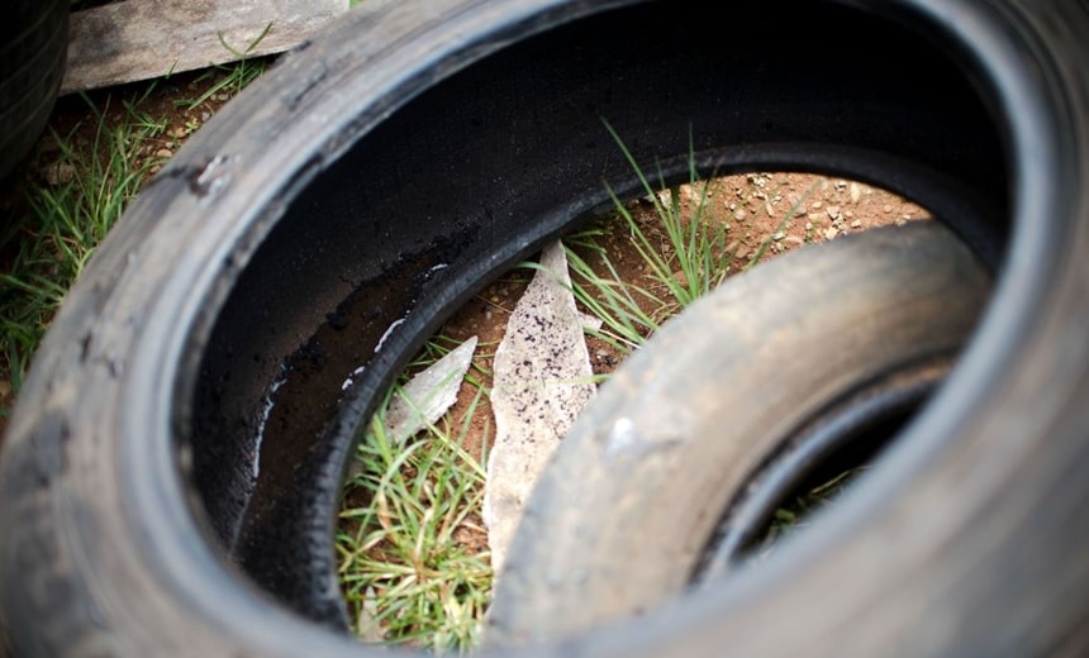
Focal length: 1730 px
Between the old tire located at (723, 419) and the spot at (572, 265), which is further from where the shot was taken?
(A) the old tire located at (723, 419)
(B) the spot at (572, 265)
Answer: (B)
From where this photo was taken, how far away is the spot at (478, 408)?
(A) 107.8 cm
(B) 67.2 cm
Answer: (A)
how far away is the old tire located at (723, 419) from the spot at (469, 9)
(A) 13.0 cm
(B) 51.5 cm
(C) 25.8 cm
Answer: (C)
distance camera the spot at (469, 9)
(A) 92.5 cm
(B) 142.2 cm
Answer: (A)
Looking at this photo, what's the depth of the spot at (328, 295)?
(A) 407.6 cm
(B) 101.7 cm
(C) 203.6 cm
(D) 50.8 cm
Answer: (B)
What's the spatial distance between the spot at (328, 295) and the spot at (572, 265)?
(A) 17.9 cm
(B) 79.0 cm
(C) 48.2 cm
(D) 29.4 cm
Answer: (A)
